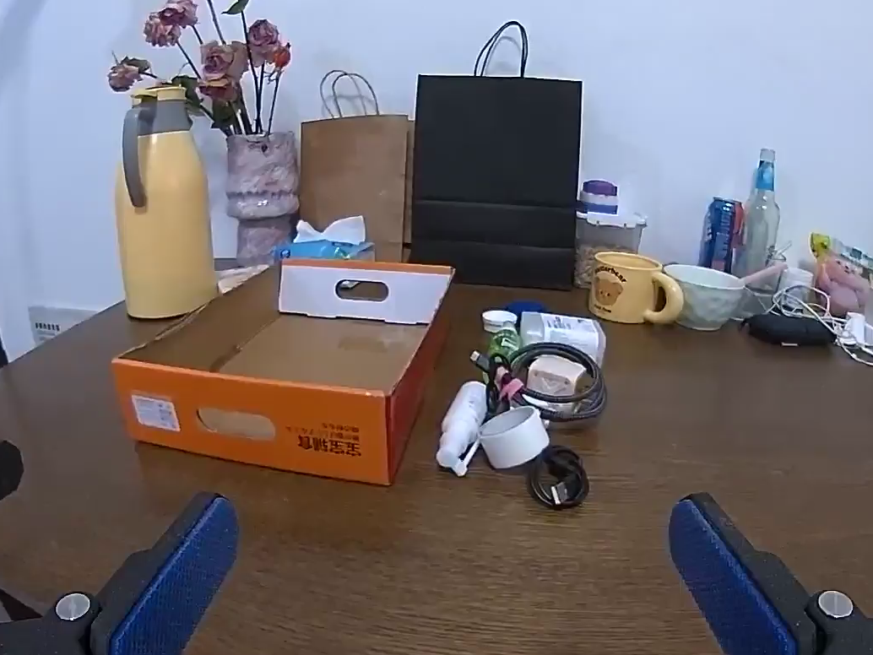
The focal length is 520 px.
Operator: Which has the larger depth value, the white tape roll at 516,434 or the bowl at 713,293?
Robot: the bowl
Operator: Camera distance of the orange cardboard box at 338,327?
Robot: 59.4 cm
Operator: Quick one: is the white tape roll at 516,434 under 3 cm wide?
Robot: no
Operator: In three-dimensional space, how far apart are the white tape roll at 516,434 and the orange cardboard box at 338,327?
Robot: 32.2 cm
